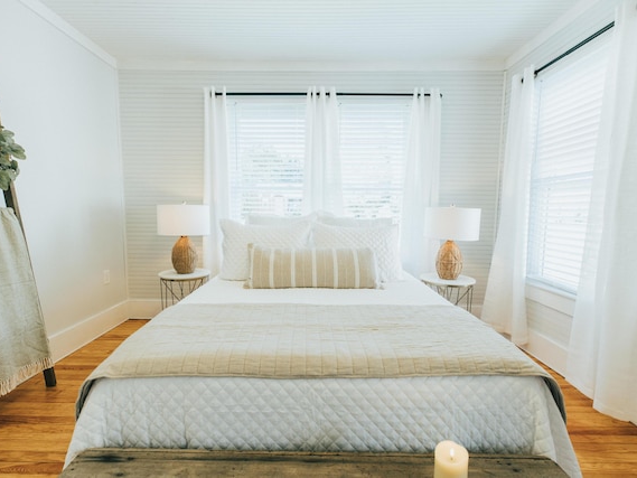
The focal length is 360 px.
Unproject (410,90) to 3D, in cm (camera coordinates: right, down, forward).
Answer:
(84, -138, 331)

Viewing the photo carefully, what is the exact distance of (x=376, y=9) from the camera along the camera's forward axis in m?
2.44

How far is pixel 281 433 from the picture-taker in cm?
119

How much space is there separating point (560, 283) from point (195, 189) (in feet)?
10.3

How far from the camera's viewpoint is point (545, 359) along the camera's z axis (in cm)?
271

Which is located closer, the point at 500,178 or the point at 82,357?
the point at 82,357

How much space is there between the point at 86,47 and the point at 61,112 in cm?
68

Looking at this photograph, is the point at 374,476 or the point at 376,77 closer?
the point at 374,476

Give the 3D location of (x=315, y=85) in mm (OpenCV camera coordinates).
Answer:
(-36, -1423, 3296)

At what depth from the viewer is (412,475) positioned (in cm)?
105

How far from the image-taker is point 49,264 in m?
2.53

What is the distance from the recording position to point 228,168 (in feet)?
10.9

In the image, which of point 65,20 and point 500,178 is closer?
point 65,20

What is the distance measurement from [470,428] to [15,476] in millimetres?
1879

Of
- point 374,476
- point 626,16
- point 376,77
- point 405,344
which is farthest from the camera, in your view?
point 376,77

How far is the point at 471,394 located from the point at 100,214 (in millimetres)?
3190

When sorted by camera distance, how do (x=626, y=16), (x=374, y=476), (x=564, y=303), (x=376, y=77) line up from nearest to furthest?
(x=374, y=476) → (x=626, y=16) → (x=564, y=303) → (x=376, y=77)

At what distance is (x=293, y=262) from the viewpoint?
7.53ft

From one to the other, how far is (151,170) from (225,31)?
1.46m

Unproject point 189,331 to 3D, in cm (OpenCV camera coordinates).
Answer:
(-53, 38, 144)

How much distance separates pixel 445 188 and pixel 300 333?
2.51 metres

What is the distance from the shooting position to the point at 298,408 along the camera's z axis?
119 centimetres

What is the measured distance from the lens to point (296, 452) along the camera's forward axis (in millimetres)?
1146
